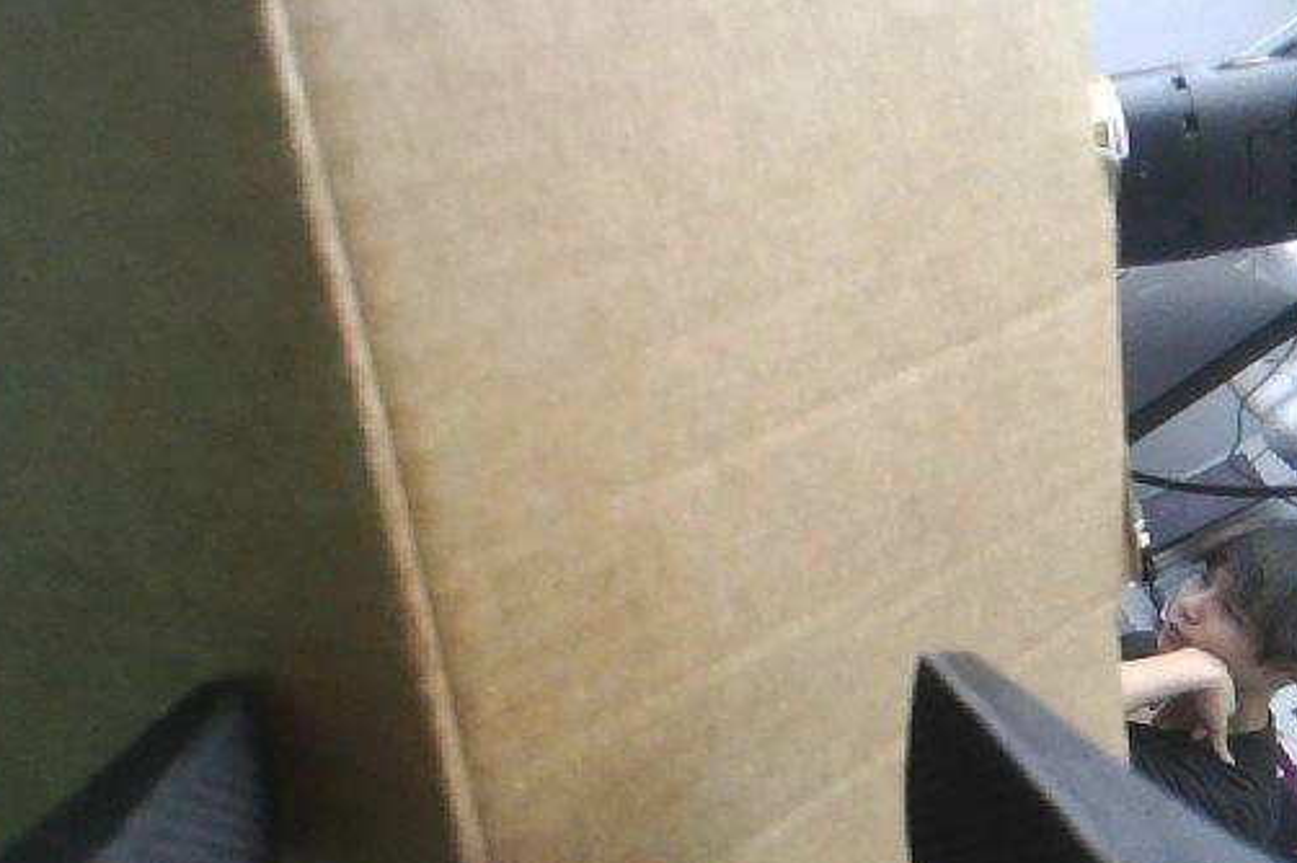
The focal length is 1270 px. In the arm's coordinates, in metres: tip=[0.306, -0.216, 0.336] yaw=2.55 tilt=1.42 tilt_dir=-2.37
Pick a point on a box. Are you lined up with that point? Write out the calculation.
Box: at (523, 313)
Going straight down, the gripper lands at: (590, 760)
Error right in the image ≈ -0.034 m
Error up in the image ≈ 0.017 m
Image right, in the arm's axes = (cos(yaw), sin(yaw)) = (cos(2.55), sin(2.55)) = (-0.830, 0.558)
Image up, in the arm's axes = (-sin(yaw), cos(yaw)) = (-0.558, -0.830)
Move = error right * image right + error up * image up = -0.034 * (-0.830, 0.558) + 0.017 * (-0.558, -0.830) = (0.019, -0.033) m
New position = tip + move = (0.306, -0.216) + (0.019, -0.033) = (0.325, -0.249) m
Length of the move = sqrt(0.019^2 + (-0.033)^2) = 0.038 m
Lined up (within 0.02 m)? 0.038 >= 0.02, so no
